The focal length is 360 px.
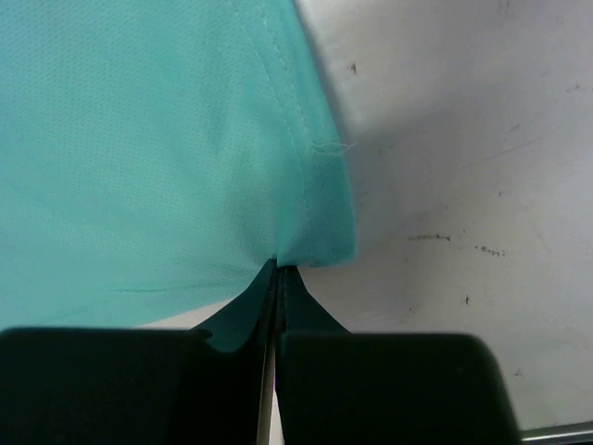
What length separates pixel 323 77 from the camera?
106 mm

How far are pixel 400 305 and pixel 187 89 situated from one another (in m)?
0.114

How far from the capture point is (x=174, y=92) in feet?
0.368

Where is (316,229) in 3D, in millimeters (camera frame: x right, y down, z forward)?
(7, 0, 134)

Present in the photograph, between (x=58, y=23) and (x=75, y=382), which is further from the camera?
(x=58, y=23)

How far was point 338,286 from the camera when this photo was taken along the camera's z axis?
5.85 inches

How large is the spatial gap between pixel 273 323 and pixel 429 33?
86mm

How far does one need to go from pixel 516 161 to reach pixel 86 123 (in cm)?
14.1

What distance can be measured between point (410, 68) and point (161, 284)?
129mm

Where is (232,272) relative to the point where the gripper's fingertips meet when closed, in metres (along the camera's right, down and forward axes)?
(-0.020, 0.002, 0.001)

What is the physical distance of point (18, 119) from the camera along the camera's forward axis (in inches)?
4.81

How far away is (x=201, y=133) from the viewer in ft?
0.388

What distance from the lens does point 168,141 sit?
12.1cm

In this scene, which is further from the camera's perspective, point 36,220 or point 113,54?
point 36,220

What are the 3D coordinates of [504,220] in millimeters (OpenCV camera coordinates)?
(72, -3, 124)

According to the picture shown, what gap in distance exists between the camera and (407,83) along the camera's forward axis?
10.4cm

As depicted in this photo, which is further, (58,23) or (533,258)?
(533,258)

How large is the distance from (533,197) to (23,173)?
18.1 cm

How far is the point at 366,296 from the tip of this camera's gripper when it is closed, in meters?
0.037

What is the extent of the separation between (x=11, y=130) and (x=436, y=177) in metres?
0.146

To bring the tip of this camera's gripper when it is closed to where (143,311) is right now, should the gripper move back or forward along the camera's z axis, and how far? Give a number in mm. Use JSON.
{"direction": "forward", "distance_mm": 21}

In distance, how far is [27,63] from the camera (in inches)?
4.39

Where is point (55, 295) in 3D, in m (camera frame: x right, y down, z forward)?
(-0.114, 0.032, 0.169)

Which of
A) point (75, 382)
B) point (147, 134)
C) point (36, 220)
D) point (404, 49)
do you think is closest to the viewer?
point (75, 382)

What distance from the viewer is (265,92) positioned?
10.9 cm

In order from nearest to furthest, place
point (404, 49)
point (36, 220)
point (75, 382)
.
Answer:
point (75, 382), point (404, 49), point (36, 220)

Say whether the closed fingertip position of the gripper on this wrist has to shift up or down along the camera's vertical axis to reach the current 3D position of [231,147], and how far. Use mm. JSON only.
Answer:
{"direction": "up", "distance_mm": 43}
